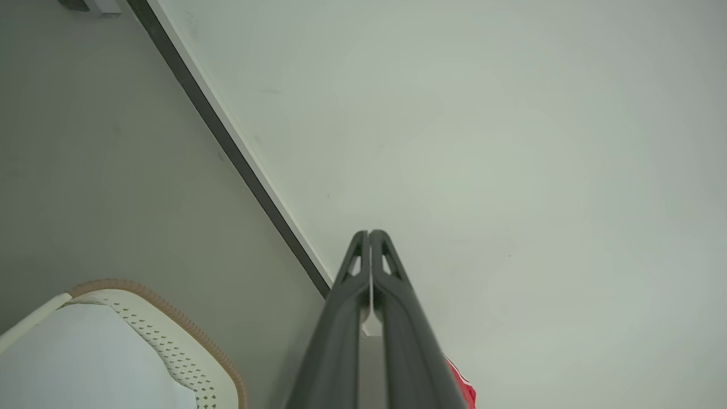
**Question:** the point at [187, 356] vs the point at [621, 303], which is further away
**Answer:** the point at [621, 303]

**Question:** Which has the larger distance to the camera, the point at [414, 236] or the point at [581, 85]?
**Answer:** the point at [414, 236]

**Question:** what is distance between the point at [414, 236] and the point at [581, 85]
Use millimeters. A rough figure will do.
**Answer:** 479 mm

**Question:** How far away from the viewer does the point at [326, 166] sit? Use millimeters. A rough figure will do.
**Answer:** 684 mm

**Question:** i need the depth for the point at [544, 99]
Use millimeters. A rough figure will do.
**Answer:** 536 mm

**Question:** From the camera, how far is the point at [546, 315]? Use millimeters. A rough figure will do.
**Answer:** 836 mm

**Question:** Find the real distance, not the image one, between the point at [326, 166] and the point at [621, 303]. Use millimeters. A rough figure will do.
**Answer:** 923 mm

